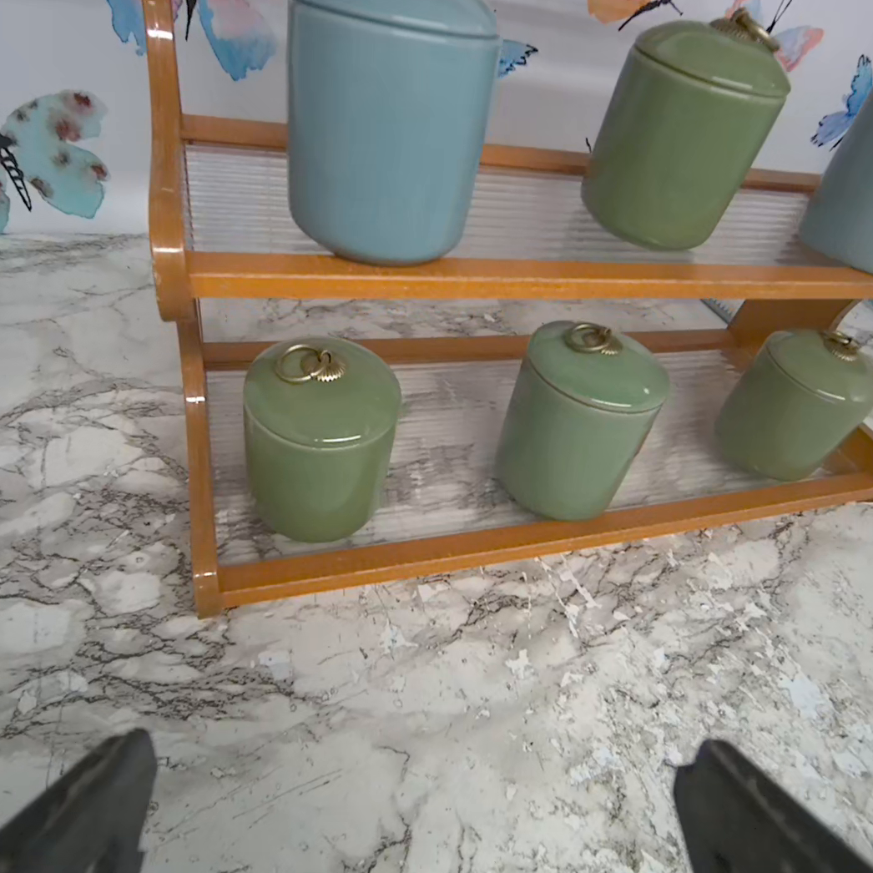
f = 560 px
How far in the gripper's pointing direction does the yellow-green canister at (806, 395) lie beyond the fingertips? (Unit: centimeters) A rough figure will do.
26 cm.
State the gripper-frame displacement from the fingertips to the blue canister at (389, 26). (Unit: centimeters) A rough figure will do.
Left by 1 cm / up by 12 cm / forward by 14 cm.
how far till the fingertips are even with the green canister at (589, 384)
(Unit: centimeters) A rough figure will do.
21 cm.
what's the side-to-side gap from the fingers to the green canister at (589, 384)
(Unit: centimeters) A rough figure will do.
Right by 9 cm.
What left-right shift would put the TCP in line with the yellow-green canister at (806, 395)? (Unit: centimeters) A rough figure will do.
Right by 25 cm.
